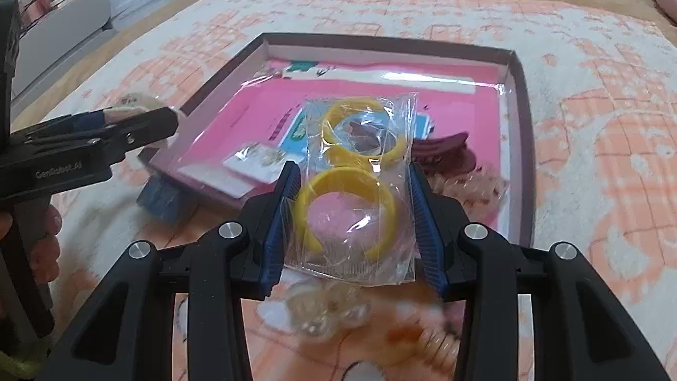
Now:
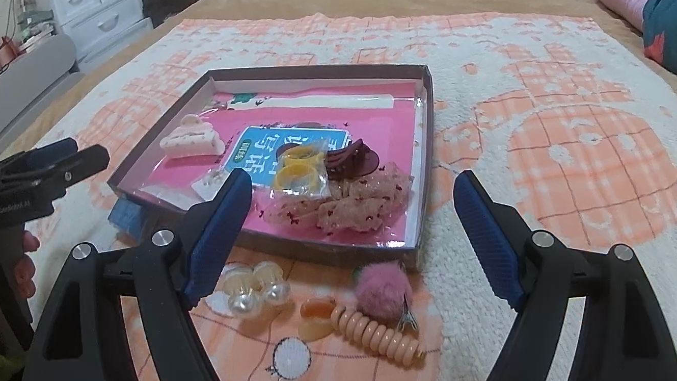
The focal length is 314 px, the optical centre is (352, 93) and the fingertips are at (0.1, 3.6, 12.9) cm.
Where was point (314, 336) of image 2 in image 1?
[392, 361]
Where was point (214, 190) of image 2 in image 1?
[275, 173]
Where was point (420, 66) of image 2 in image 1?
[507, 50]
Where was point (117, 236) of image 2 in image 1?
[147, 222]
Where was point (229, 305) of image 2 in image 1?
[292, 323]
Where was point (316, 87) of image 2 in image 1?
[386, 62]
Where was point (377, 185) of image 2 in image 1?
[475, 186]
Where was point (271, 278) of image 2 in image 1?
[348, 296]
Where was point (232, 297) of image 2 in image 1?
[299, 315]
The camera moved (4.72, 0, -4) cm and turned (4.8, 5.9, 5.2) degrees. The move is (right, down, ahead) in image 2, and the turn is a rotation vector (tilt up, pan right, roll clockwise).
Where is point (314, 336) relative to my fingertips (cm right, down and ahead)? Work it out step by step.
In image 1: (392, 361)
Lens distortion: too large to triangulate
Depth ≈ 15.3 cm
Right of the camera ≈ -2.4 cm
Down from the camera ≈ 15.4 cm
Offset = (right, down, depth) - fingertips = (-2.4, 15.4, 15.3) - (0.1, 3.6, 12.9) = (-2.5, 11.8, 2.4) cm
If I closed now, would that point be between the fingertips? no
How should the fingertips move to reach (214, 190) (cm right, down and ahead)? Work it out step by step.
In image 1: (275, 173)
Lens distortion: too large to triangulate
Depth ≈ 25.5 cm
Right of the camera ≈ -12.5 cm
Down from the camera ≈ 8.8 cm
Offset = (right, down, depth) - fingertips = (-12.5, 8.8, 25.5) - (0.1, 3.6, 12.9) = (-12.6, 5.2, 12.6) cm
If I closed now, would that point be between the fingertips? no
